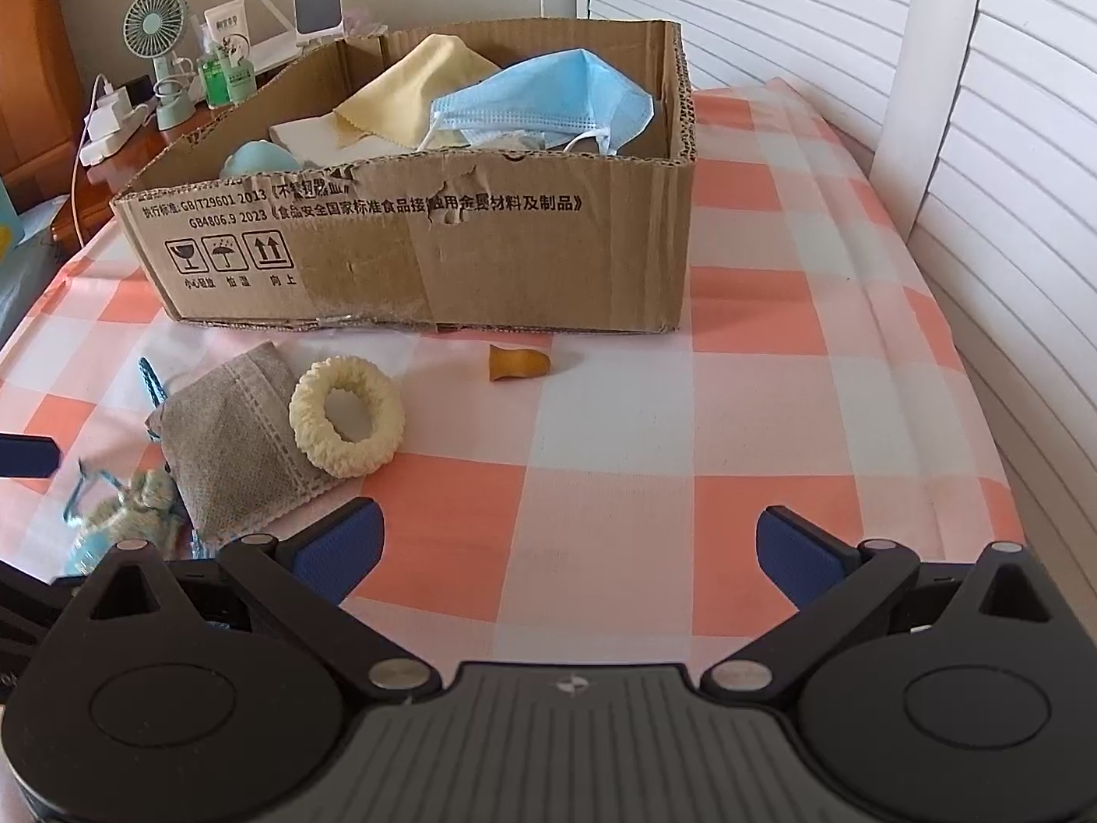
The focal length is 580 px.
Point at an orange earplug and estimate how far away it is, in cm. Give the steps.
Location: (507, 363)
Opposite edges: (488, 362), (549, 367)
Size in the image = √((549 − 488)² + (367 − 362)²) = 61 px
True size ≈ 2.3 cm
Distance = focal length × true size ÷ size in the image = 580 × 2.3 ÷ 61 = 21.9 cm
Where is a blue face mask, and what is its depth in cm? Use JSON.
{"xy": [550, 100], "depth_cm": 30.2}
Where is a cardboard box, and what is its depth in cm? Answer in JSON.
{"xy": [550, 240], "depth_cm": 19.6}
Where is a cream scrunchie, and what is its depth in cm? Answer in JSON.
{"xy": [351, 374], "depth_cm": 19.8}
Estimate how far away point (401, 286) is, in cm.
21.7
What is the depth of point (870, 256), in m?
0.27
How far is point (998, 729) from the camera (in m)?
0.04
